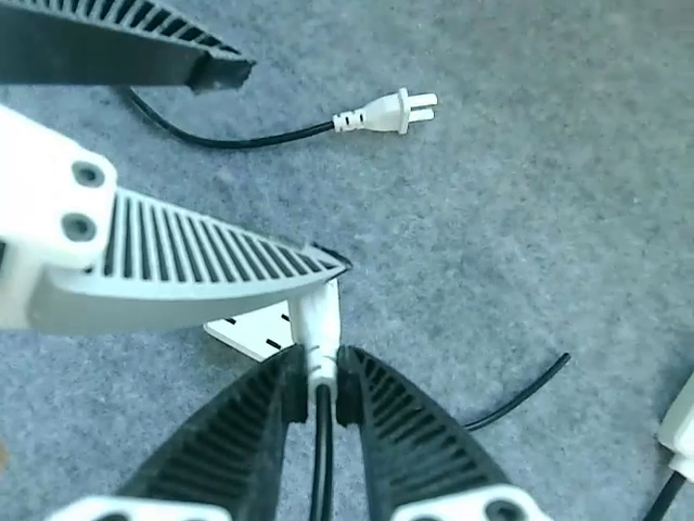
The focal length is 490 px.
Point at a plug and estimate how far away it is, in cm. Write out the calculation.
Position in the image: (392, 113)
Opposite edges: (356, 130), (436, 97)
Size in pixels = √((436 − 356)² + (130 − 97)²) = 87 px
Real size ≈ 4.3 cm
Distance from the camera = focal length × real size ÷ size in pixels = 490 × 4.3 ÷ 87 = 24.2 cm
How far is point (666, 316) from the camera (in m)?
0.24
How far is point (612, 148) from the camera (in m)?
0.26
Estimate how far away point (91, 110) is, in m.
0.23
